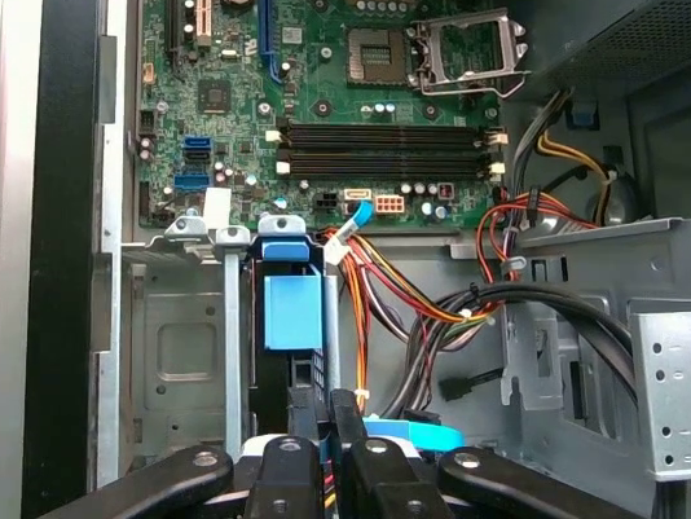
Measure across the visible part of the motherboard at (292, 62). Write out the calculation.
Actual span ≈ 23.9 cm
Opposite edges: (142, 62), (502, 62)
Apparent span = 502 - 142 = 360 px
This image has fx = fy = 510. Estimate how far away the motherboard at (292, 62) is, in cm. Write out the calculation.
Depth = focal length × actual span / apparent span = 510 × 23.9 / 360 = 33.9 cm
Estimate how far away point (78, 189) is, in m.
0.163
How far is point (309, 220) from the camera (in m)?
0.329
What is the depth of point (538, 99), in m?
0.362
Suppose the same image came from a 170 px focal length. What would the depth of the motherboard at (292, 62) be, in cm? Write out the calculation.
Depth = focal length × actual span / apparent span = 170 × 23.9 / 360 = 11.3 cm
